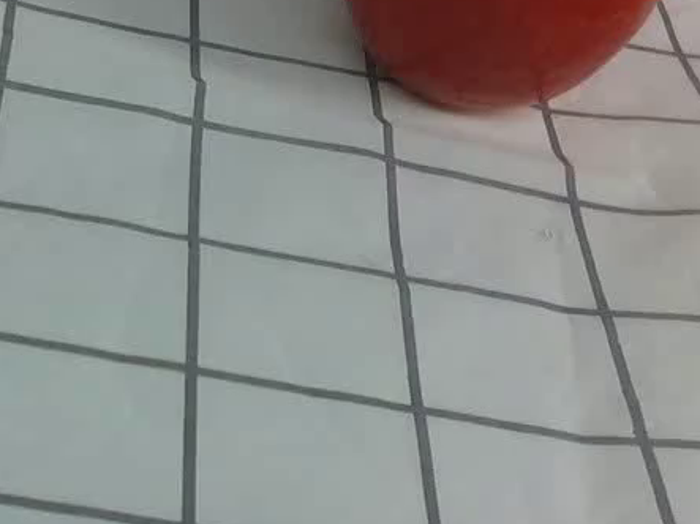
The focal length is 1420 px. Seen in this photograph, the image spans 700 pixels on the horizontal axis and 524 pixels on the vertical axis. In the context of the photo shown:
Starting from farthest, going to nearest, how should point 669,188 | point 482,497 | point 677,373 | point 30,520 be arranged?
1. point 669,188
2. point 677,373
3. point 482,497
4. point 30,520

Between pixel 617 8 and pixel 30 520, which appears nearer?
pixel 30 520

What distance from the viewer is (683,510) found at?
0.937 ft

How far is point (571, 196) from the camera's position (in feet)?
1.176

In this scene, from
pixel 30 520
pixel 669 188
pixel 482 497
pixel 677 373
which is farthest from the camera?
pixel 669 188

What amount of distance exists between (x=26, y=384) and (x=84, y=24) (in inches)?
4.99

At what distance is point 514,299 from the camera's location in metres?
0.319

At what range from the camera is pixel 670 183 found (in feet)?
1.232

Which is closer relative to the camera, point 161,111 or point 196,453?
point 196,453

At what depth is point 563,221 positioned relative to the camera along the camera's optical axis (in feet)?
1.144

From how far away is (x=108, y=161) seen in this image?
1.013 feet

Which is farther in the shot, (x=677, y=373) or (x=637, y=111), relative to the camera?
(x=637, y=111)

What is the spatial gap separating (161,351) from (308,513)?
0.044 m

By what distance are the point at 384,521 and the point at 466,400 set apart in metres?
0.041

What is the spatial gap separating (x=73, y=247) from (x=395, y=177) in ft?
0.288

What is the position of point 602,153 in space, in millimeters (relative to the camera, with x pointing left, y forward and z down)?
(-62, 376, -27)

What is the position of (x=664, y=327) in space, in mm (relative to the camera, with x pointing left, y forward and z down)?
(-68, 329, 15)

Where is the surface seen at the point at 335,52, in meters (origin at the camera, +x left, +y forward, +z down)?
(0.004, 0.374, -0.053)

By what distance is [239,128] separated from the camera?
336 mm

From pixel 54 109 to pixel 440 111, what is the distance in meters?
0.101

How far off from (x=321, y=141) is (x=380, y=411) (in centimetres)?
8.7

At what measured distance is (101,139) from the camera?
12.40 inches

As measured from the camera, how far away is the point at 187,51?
35.4 centimetres
